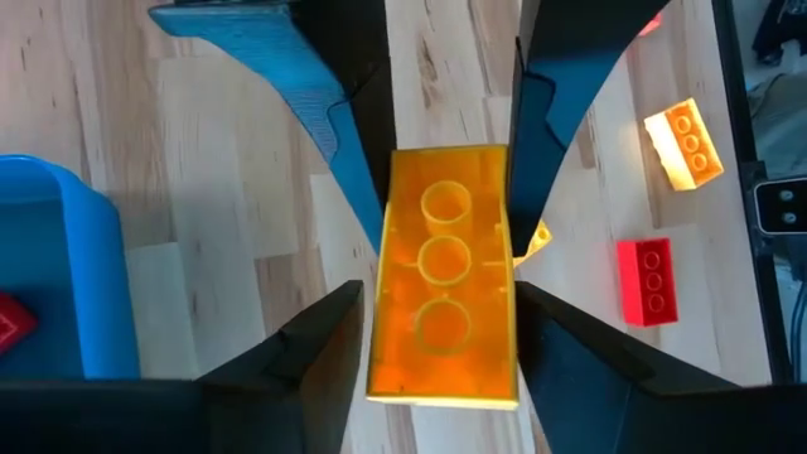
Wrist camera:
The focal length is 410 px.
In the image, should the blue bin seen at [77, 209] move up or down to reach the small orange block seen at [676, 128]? up
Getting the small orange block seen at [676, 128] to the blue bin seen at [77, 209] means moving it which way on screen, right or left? left
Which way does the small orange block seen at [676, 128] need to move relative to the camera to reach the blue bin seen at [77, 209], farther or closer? closer
